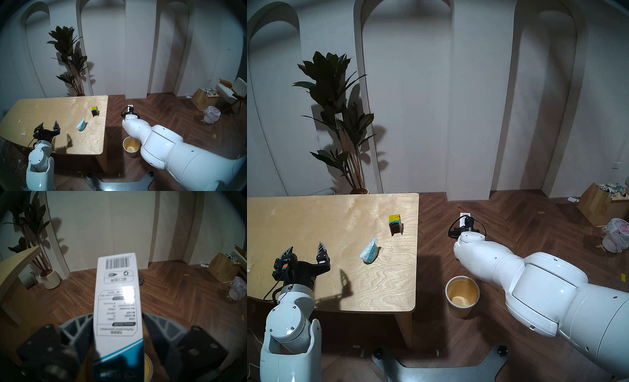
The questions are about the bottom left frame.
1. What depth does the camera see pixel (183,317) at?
83.6 centimeters
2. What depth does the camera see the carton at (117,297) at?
8.4 centimeters
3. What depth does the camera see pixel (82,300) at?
104.4 centimeters
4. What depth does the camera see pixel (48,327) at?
6.4 centimeters
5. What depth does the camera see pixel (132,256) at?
9.7 centimeters
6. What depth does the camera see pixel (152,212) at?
97.4 centimeters
